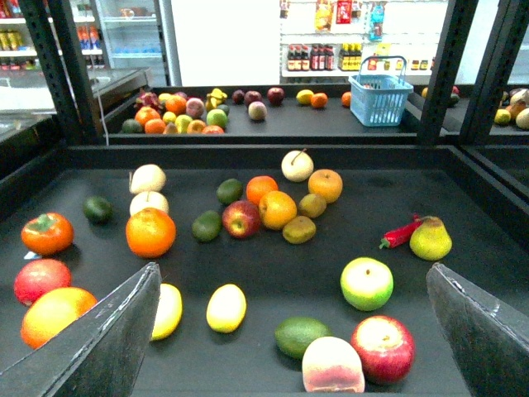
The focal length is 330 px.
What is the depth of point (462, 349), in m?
0.086
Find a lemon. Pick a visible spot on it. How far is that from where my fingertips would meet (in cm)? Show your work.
Where the fingertips would meet: at (290, 276), depth ≈ 10.0 cm
Lemon: at (169, 310), depth ≈ 49.6 cm
Forward = object depth - fingertip depth = 49.6 - 10.0 = 39.6 cm
Right of the fingertips ≈ -15.1 cm
Down from the fingertips ≈ 14.1 cm
Total distance = √(forward² + right² + down²) = √(39.6² + (-15.1)² + 14.1²) = 44.7 cm
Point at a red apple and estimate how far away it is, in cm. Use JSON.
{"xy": [383, 342], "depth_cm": 42.5}
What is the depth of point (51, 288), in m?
0.530
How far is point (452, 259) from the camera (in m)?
0.654
